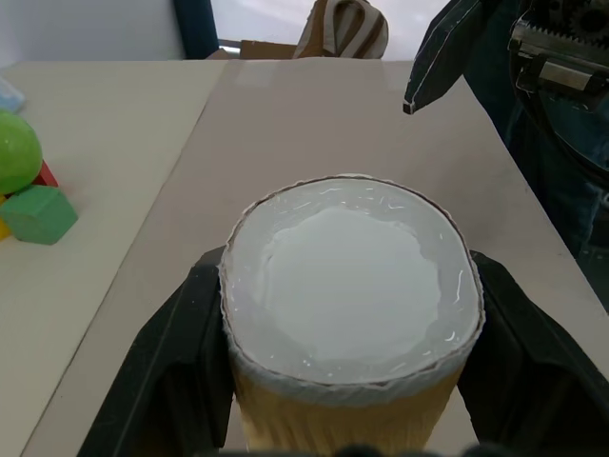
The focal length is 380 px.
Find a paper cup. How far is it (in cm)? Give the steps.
Location: (352, 290)
Endpoints: (224, 314), (482, 314)
Apparent size = 482 − 224 = 258 px
True size ≈ 4.5 cm
Distance from the camera = focal length × true size ÷ apparent size = 380 × 4.5 ÷ 258 = 6.6 cm
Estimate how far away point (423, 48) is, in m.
0.128
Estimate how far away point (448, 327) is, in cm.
6.3
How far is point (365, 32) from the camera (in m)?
1.174
